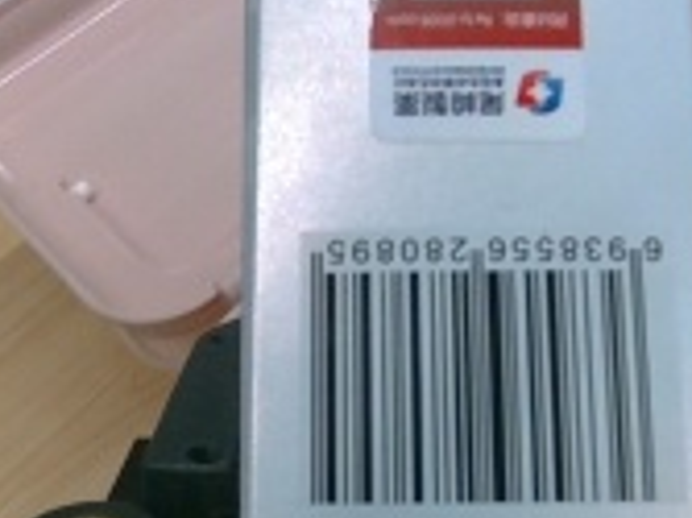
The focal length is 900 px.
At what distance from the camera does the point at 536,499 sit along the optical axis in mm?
71

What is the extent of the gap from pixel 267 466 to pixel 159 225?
0.222 metres

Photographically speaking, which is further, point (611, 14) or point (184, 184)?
point (184, 184)

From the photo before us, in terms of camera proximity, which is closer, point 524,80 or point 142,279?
point 524,80

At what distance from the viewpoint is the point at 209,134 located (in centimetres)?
30.5

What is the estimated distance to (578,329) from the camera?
7.4 cm

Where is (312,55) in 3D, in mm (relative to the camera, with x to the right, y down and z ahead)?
(-3, -17, 80)

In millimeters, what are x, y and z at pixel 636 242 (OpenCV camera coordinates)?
(24, -1, 76)

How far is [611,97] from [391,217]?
2.2 cm

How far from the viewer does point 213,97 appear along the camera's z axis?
314mm

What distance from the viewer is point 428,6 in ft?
0.266

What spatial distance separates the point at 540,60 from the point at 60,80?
10.84 inches

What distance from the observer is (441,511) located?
70 mm

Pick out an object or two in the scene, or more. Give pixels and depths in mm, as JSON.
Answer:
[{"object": "silver carton", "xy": [486, 312], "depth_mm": 75}]

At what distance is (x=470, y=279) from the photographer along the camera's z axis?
7.5cm

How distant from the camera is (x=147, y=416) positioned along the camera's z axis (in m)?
0.348

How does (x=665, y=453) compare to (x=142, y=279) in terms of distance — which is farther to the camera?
(x=142, y=279)
